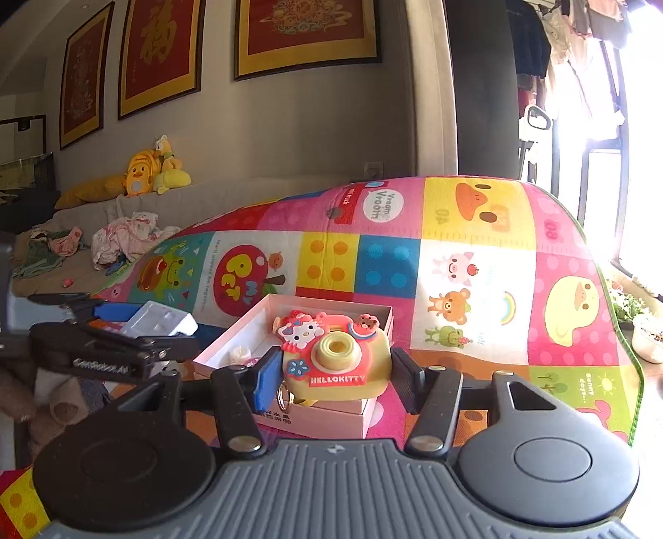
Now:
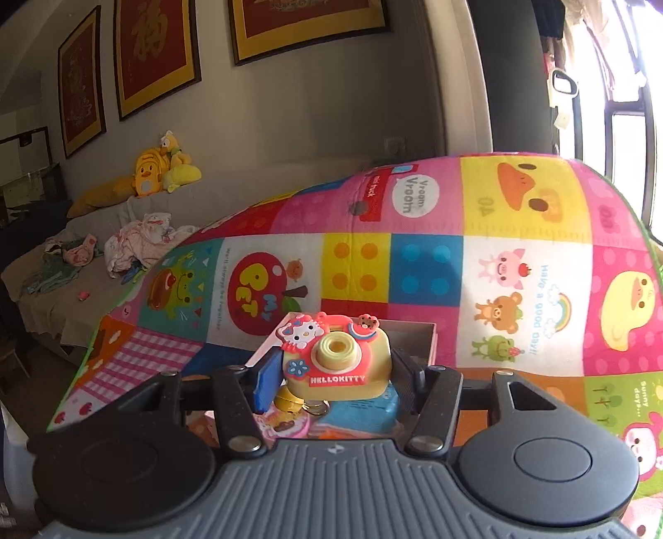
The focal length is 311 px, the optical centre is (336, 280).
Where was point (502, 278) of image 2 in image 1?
[453, 276]
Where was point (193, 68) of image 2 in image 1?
[194, 77]
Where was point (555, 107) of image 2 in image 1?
[529, 141]
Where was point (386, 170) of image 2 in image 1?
[360, 184]
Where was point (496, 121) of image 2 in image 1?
[467, 151]
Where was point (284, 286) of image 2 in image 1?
[265, 275]
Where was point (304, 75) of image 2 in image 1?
[297, 96]
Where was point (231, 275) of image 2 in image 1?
[219, 263]
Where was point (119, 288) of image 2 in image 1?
[104, 278]
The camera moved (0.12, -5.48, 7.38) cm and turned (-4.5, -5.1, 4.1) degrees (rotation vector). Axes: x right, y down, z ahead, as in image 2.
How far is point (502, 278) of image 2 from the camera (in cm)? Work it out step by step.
In image 1: (453, 276)
Lens distortion: too large to triangulate
Estimated depth ≈ 37.4 cm
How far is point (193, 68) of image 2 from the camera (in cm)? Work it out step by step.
In image 1: (194, 77)
Lens distortion: too large to triangulate
Estimated depth ≈ 114.9 cm
